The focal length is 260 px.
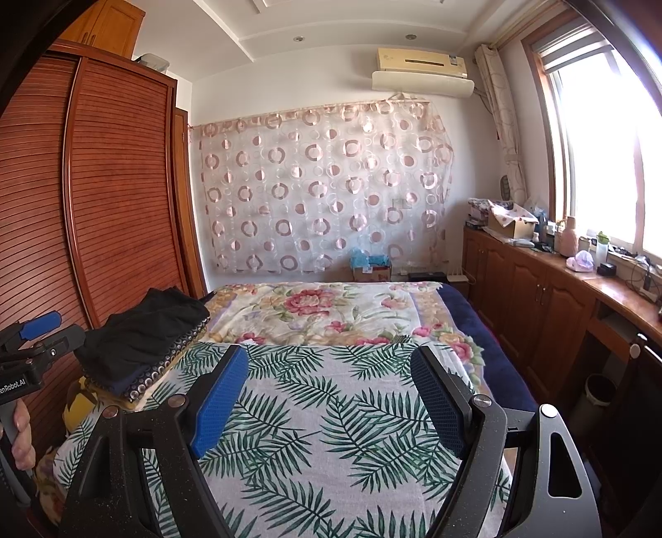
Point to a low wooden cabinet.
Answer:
(550, 298)

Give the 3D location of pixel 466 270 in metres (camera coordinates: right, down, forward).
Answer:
(1.204, -0.099, 2.040)

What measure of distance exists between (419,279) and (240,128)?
2006mm

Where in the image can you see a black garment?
(145, 331)

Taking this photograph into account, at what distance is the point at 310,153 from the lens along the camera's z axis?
188.4cm

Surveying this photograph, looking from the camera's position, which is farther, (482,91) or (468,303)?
(482,91)

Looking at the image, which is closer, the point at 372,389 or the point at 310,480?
the point at 310,480

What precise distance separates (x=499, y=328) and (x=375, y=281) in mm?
1035

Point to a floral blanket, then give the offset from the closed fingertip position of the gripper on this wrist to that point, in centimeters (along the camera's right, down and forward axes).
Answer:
(315,306), offset (-8.8, 9.9, 120.8)

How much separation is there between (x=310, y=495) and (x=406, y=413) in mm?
202

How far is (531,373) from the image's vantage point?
3.575 feet

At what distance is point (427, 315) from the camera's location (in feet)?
3.804

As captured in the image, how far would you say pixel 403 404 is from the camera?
382mm

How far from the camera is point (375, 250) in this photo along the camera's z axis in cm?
215.4

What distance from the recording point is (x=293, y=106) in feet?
5.705

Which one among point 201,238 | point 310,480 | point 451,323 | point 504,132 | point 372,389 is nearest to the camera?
point 310,480

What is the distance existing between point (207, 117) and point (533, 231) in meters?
2.807

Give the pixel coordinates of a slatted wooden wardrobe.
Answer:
(83,207)

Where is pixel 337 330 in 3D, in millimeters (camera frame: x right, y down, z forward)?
(26, 215, 1109)

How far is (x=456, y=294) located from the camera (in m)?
1.363

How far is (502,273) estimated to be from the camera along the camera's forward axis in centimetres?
146.9

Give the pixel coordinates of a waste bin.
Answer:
(596,393)
